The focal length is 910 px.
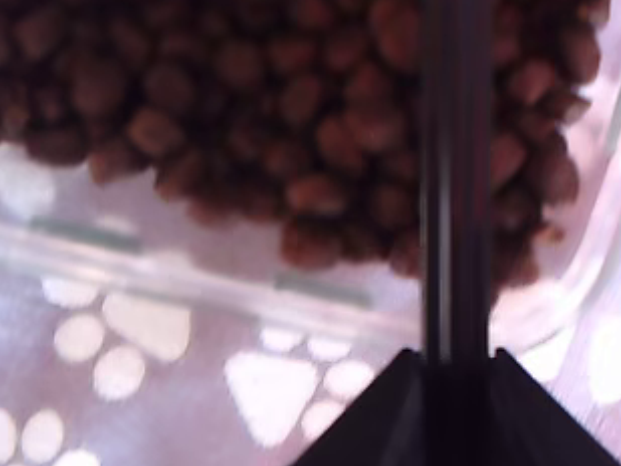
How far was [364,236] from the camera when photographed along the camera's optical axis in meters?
0.145

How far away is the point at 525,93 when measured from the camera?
137 millimetres

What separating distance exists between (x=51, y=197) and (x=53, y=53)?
49mm

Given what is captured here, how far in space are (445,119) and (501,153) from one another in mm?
25

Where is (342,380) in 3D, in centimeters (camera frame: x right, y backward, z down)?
(0.7, -20.2, 3.2)

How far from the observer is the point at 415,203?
142 mm

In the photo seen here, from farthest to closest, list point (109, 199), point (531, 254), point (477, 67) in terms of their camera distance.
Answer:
point (109, 199)
point (531, 254)
point (477, 67)

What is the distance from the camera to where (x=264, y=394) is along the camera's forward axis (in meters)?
0.203

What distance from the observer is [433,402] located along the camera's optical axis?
11.7 centimetres

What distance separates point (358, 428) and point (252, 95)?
0.066m

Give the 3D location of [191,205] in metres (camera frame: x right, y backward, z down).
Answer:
(-0.019, -0.148, -0.004)

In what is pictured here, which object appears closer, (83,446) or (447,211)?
(447,211)

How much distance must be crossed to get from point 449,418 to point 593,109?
9.5 centimetres

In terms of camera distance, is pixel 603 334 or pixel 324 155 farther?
pixel 603 334

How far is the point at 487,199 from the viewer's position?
0.118m

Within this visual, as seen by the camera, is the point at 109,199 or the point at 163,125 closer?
the point at 163,125

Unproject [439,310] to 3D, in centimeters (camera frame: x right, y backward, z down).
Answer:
(1.7, -11.8, 1.0)

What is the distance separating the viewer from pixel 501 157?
13.6 cm

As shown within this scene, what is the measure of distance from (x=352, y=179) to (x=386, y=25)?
0.025 meters

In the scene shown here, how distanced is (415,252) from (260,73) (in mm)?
39

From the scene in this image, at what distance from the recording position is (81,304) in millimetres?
200

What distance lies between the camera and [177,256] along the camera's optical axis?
0.645 feet

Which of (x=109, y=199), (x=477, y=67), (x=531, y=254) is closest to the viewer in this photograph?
(x=477, y=67)
